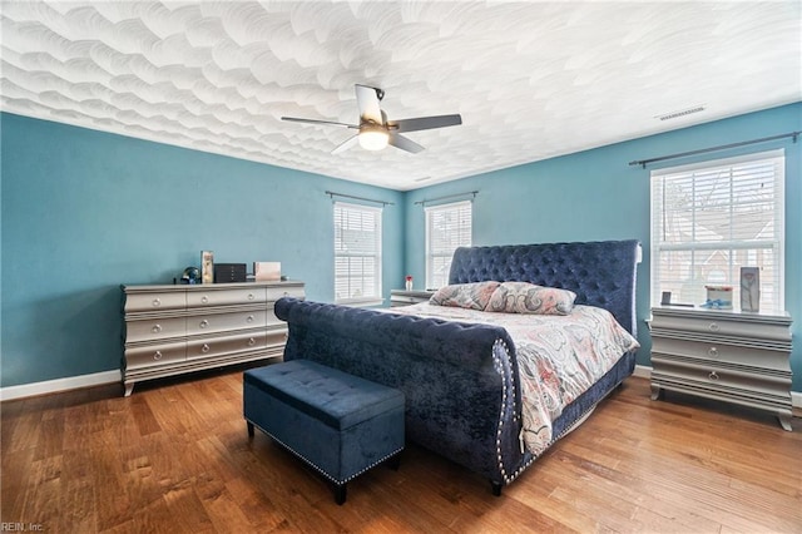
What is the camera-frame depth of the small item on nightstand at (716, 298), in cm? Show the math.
Edge pixels: (706, 297), (732, 297)
True span across the view: about 23.6 cm
Span in pixels = 732 - 706 = 26 px
Focal length: about 340 px
Distance = focal length * true span / span in pixels = 340 * 23.6 / 26 = 308.6 cm
